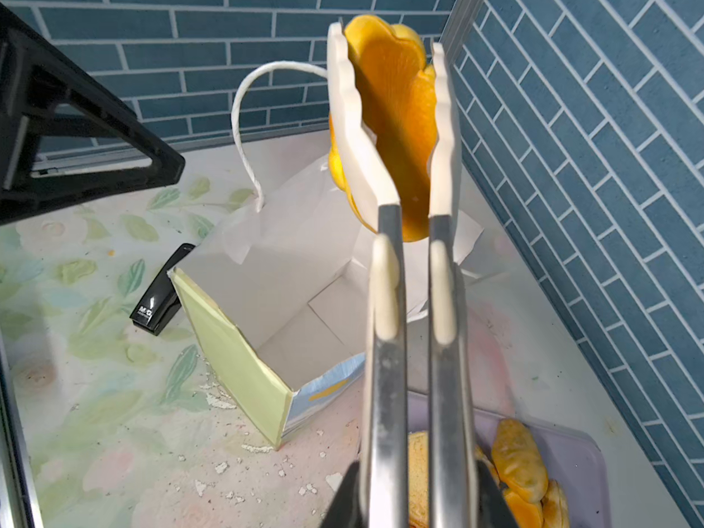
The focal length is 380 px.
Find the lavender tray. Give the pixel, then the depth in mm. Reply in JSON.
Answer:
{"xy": [580, 454], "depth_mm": 531}

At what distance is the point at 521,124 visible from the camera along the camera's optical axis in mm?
627

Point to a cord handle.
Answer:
[235, 118]

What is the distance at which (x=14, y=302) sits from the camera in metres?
0.482

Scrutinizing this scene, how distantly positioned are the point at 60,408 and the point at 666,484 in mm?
845

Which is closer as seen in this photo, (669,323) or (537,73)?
(669,323)

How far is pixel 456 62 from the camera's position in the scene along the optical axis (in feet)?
2.382

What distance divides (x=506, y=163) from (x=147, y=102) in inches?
23.06

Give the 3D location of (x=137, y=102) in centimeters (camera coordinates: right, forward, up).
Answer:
(-29.0, 58.1, 21.0)

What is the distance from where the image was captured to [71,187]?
0.611ft

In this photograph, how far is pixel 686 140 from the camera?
0.416 m

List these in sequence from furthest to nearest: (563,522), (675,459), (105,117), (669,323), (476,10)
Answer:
(476,10)
(675,459)
(669,323)
(563,522)
(105,117)

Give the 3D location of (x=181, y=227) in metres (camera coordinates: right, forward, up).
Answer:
(-0.223, 0.554, 0.046)

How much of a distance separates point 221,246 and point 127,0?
1.196 feet

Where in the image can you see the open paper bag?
[273, 286]

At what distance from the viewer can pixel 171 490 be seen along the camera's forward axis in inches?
16.91

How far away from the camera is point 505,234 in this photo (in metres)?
0.682

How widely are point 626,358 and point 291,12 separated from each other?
71.3 centimetres

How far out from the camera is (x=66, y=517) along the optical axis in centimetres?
40.8

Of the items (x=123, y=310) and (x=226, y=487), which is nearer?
(x=226, y=487)
